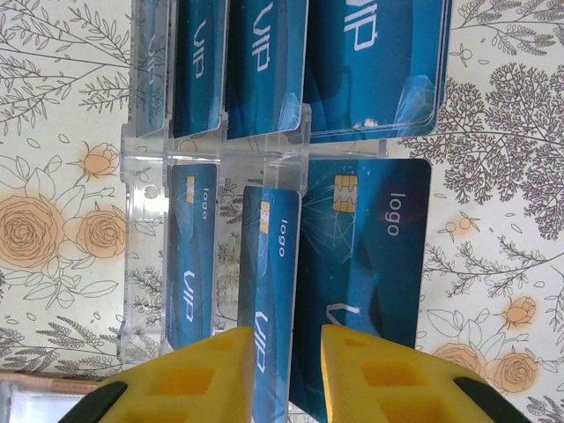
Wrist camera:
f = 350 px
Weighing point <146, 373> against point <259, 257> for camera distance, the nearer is point <146, 373>.
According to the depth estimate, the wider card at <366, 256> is 4 inches from the camera.
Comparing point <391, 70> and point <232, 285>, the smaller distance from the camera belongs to point <391, 70>.
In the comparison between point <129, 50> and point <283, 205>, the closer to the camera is point <283, 205>.
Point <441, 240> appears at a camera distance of 8 inches.
